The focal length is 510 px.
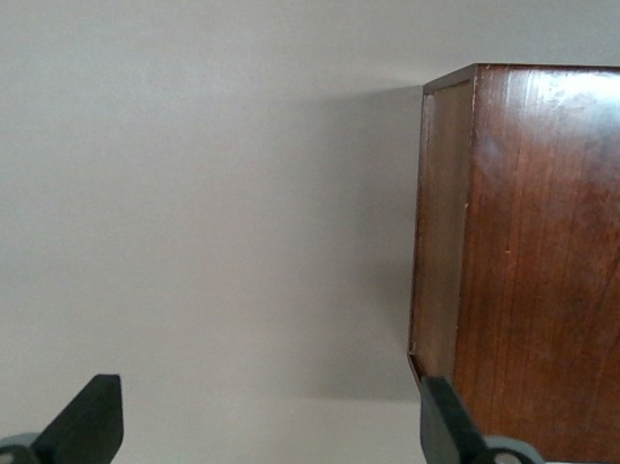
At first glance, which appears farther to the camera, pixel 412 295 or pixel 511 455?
pixel 412 295

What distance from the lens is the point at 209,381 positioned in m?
0.684

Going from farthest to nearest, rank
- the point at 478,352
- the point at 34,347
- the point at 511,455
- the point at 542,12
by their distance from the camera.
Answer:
the point at 34,347, the point at 542,12, the point at 478,352, the point at 511,455

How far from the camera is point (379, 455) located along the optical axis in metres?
0.700

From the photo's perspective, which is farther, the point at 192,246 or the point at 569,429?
the point at 192,246

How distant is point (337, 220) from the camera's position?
2.087ft

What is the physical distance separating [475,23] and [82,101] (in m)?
0.482

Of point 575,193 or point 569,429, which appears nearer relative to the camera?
point 575,193

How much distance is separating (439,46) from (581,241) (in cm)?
29.2

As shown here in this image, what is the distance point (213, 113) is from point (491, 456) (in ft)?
1.843

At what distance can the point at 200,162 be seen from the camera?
626mm

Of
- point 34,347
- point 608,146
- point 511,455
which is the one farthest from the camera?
point 34,347

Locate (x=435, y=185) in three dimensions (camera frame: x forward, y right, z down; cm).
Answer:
(53.4, 13.0, -4.8)

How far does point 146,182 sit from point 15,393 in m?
0.352

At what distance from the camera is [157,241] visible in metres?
0.647

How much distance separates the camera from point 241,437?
2.296 feet

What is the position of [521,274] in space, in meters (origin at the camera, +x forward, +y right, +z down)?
(0.427, 0.176, 0.035)

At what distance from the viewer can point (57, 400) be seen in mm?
695

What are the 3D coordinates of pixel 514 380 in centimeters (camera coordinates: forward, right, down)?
(44.6, 17.6, 12.8)

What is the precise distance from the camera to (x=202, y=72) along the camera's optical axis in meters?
0.604

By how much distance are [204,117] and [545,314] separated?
1.405 ft

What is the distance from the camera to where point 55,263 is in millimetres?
656

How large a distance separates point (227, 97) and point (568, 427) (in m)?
0.492
